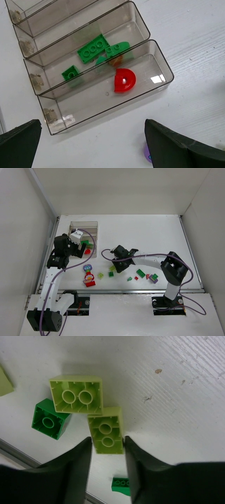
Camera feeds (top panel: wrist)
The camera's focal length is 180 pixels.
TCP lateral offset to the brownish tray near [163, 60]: 0.113 m to the right.
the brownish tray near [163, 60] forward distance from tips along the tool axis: 0.151 m.
